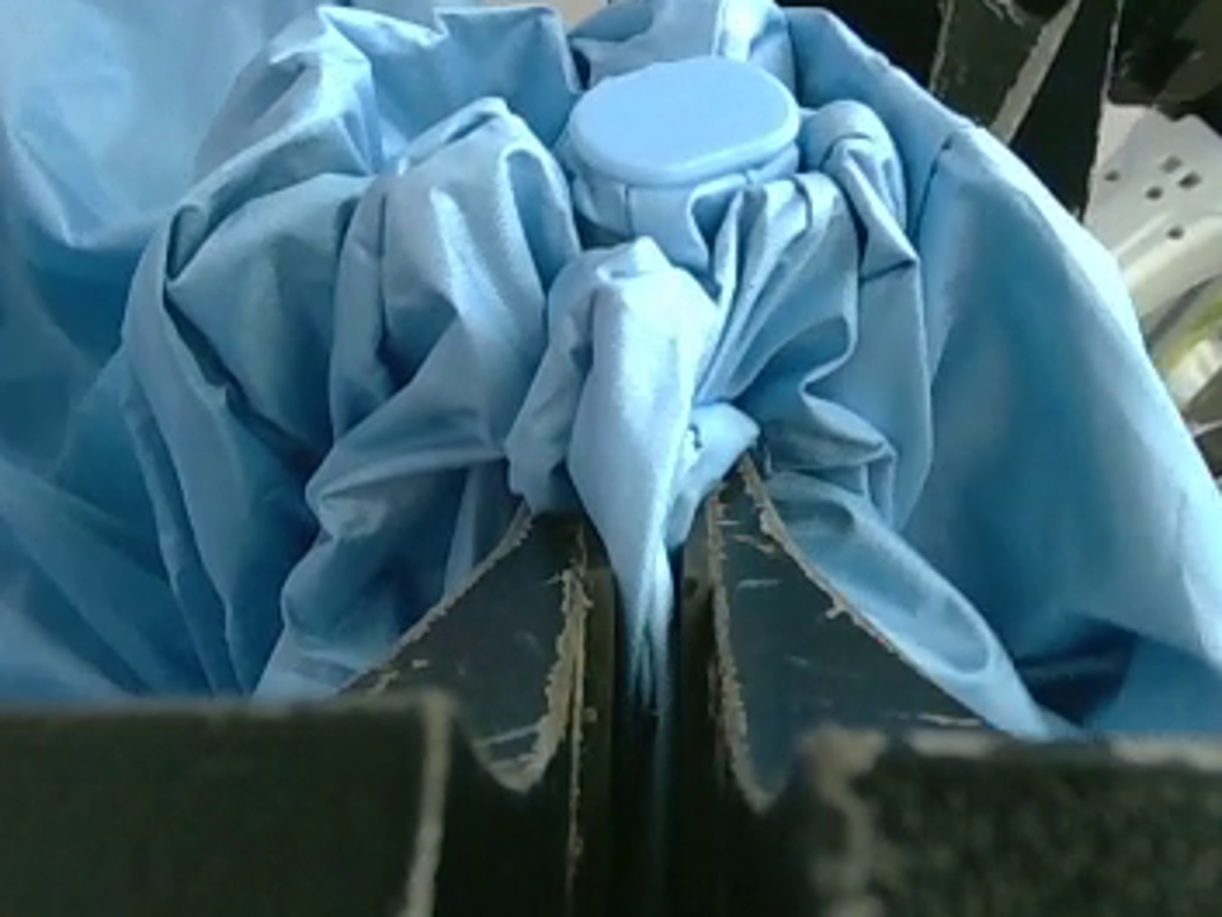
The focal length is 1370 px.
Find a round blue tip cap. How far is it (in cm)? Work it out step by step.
Pixel: (696, 119)
Edges: (575, 144), (793, 101)
Span in the image = sqrt((793 - 575)^2 + (144 - 101)^2) = 222 px
Physical span ≈ 2.3 cm
Depth = focal length * physical span / span in the image = 1370 * 2.3 / 222 = 14.2 cm
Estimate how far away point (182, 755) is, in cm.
3.3
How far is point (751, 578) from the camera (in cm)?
10.1
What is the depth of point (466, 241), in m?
0.126
